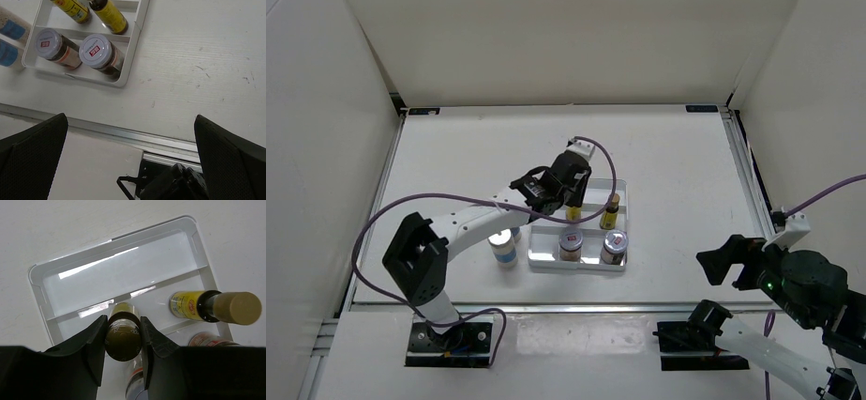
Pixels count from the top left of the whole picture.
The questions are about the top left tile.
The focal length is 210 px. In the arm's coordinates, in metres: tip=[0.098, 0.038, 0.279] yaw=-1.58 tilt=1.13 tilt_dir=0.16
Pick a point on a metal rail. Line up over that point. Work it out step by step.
Metal rail: pixel (183, 144)
Spot straight below the gripper: (183, 133)
Error right in the picture ≈ -0.002 m
Error up in the picture ≈ -0.020 m
Picture right, in the arm's axes = (cos(yaw), sin(yaw)) = (cos(-1.58), sin(-1.58)) = (-0.009, -1.000)
Picture up, in the arm's axes = (-sin(yaw), cos(yaw)) = (1.000, -0.009)
Move = error right * picture right + error up * picture up = -0.002 * (-0.009, -1.000) + (-0.020) * (1.000, -0.009) = (-0.020, 0.002) m
Target = tip + move = (0.098, 0.038) + (-0.020, 0.002) = (0.078, 0.040) m
Distance to move = sqrt((-0.020)^2 + 0.002^2) = 0.02010 m
Lined up to begin with (within 0.02 m)? 0.02010 >= 0.02, so no
